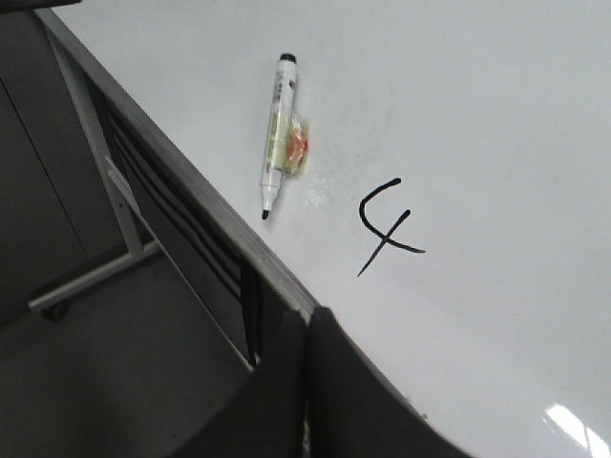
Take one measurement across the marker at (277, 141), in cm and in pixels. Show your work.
Physical size ≈ 13.0 cm
Opposite edges: (267, 216), (289, 53)
Size in pixels = √((289 − 267)² + (216 − 53)²) = 164 px
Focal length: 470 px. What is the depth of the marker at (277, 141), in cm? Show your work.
Distance = focal length × physical size ÷ size in pixels = 470 × 13.0 ÷ 164 = 37.3 cm
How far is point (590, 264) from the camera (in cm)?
26.2
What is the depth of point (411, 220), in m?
0.319
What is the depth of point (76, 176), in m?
1.126
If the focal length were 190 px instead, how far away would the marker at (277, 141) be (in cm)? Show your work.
Distance = focal length × physical size ÷ size in pixels = 190 × 13.0 ÷ 164 = 15.1 cm
